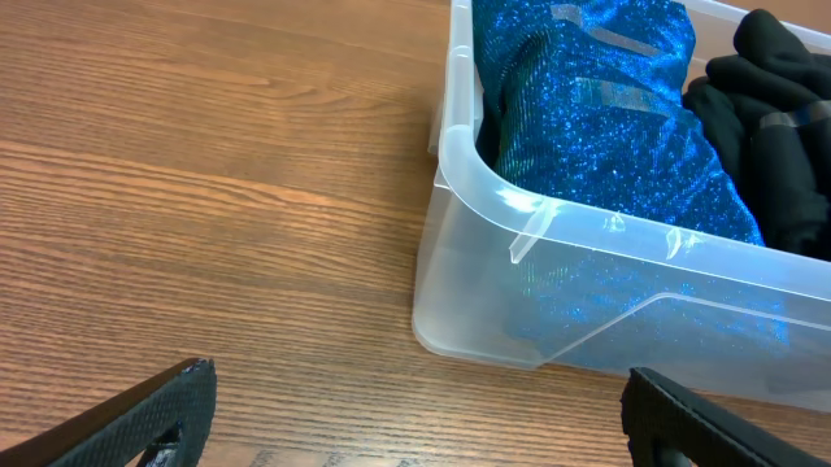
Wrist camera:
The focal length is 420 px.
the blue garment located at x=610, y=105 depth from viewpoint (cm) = 20
